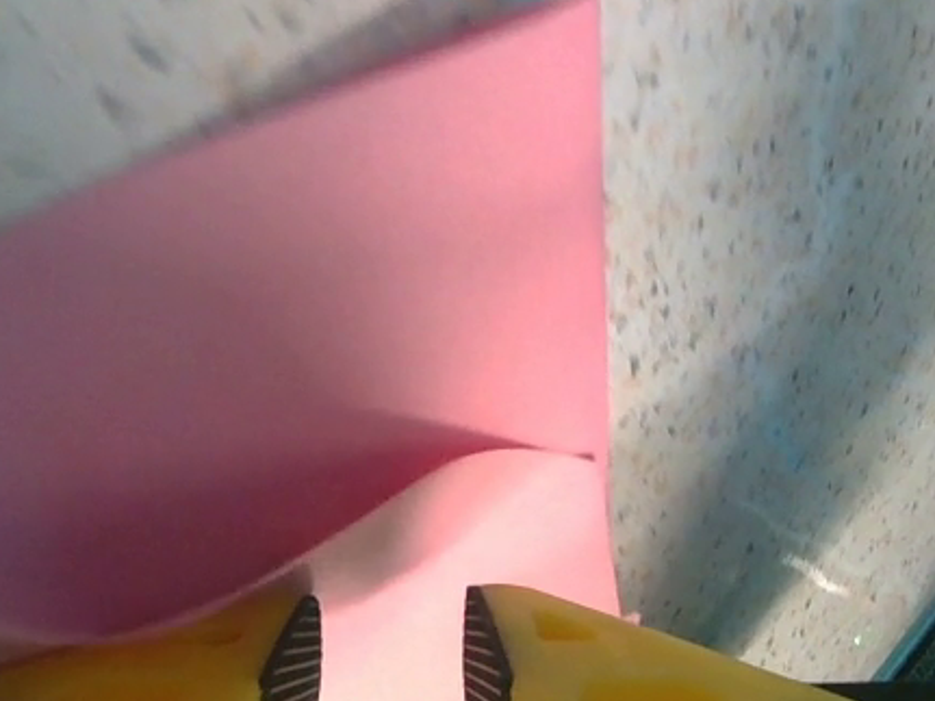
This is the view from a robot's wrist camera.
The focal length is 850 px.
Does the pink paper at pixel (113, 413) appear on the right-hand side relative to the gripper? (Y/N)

N

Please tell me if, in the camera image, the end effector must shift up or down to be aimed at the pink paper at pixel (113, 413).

Up

